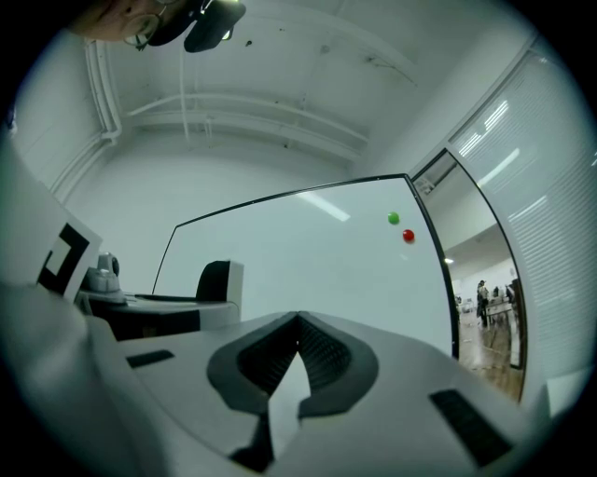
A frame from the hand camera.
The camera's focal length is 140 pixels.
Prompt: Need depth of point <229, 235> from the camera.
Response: 0.482 m

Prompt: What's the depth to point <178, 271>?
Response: 0.490 m

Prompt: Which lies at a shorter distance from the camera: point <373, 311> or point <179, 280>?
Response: point <373, 311>

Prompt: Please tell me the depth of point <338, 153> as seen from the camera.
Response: 1.956 m

